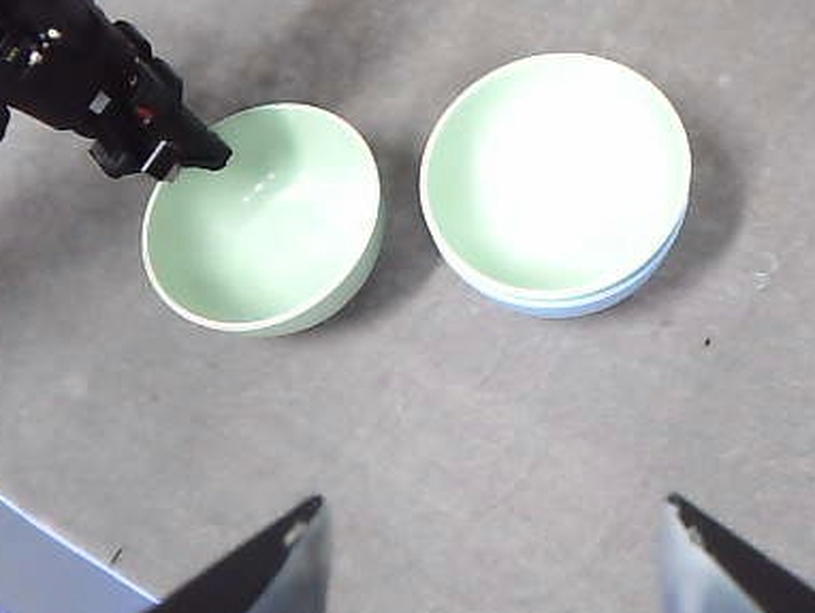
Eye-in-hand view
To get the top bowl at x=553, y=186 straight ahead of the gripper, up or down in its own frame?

In gripper coordinates, the vertical direction toward the top bowl at x=553, y=186 is down.

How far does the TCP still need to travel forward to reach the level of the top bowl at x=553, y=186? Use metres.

Looks like 0.427m.

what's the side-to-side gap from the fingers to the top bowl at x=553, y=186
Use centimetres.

3.4cm right to line up with the top bowl at x=553, y=186.

